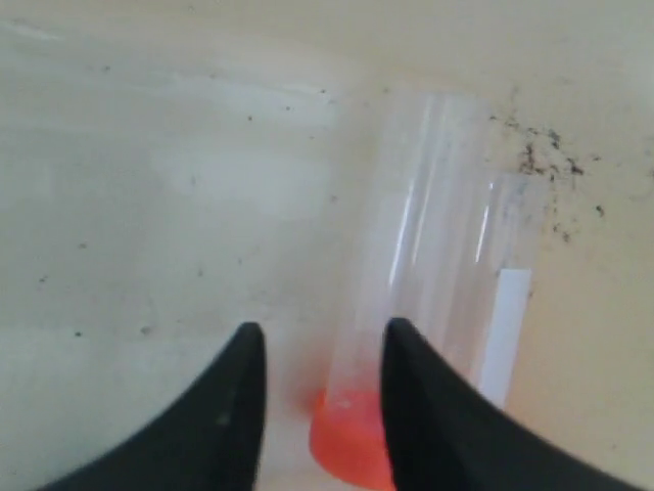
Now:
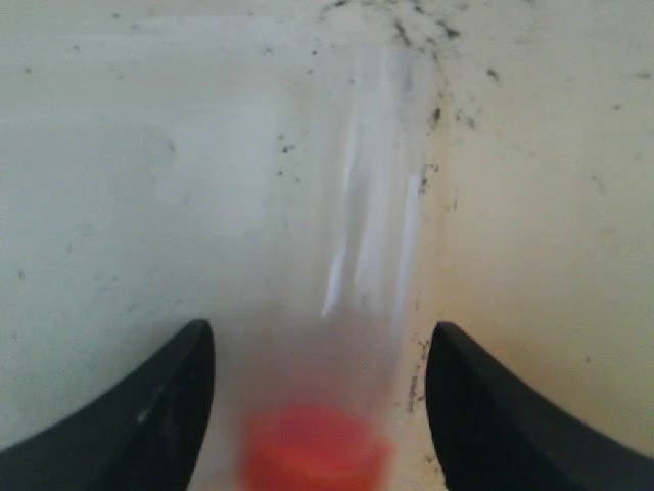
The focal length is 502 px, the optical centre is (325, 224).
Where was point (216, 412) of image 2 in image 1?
[296, 401]
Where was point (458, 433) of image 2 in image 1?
on the gripper
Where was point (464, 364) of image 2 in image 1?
on the gripper
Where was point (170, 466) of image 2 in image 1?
on the gripper
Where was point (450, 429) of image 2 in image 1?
on the gripper
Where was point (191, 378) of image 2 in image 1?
on the gripper
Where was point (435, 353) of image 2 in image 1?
on the gripper
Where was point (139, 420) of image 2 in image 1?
on the gripper
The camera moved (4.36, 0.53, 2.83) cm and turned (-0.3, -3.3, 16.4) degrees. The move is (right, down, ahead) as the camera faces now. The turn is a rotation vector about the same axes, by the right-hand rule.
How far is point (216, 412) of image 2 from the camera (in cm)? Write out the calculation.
Same point in image 1: (296, 401)
Lens distortion: small
Corrected for the turn = (296, 401) rotated by (0.3, 3.3, -16.4) degrees = (375, 395)
Shift in x = 375 - 216 = 159 px
Pixels from centre = 375 - 325 = 50 px
Depth = (focal length * move right - pixels from centre * move ahead) / shift = (502 * 4.36 - 50 * 2.83) / 159 = (2188.72 - 141.5) / 159 = 2047.22 / 159 = 12.9 cm
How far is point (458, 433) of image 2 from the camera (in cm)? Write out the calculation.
Same point in image 1: it moves with the camera, so can't triangulate
Depth by eye: about 9.9 cm
